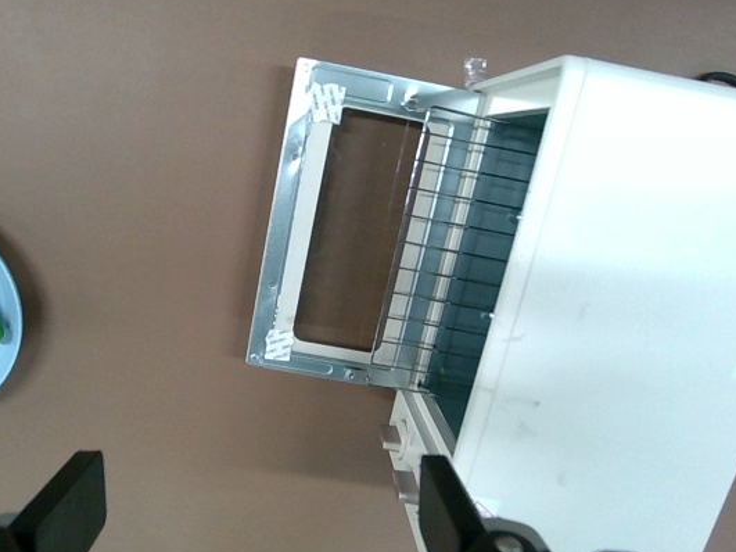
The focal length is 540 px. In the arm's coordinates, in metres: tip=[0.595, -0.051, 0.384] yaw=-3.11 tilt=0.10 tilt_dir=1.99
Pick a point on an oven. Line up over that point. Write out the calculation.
Oven: at (605, 298)
Spot straight below the gripper: (281, 244)
Error right in the image ≈ 0.205 m
Error up in the image ≈ -0.008 m
Image right, in the arm's axes = (cos(yaw), sin(yaw)) = (cos(-3.11), sin(-3.11)) = (-1.000, -0.032)
Image up, in the arm's axes = (-sin(yaw), cos(yaw)) = (0.032, -1.000)
Move = error right × image right + error up × image up = 0.205 × (-1.000, -0.032) + (-0.008) × (0.032, -1.000) = (-0.205, 0.001) m
New position = tip + move = (0.595, -0.051) + (-0.205, 0.001) = (0.390, -0.050) m
Length of the move = √((-0.205)² + 0.001²) = 0.205 m
Already lined up (within 0.02 m)? 0.205 ≥ 0.02, so no
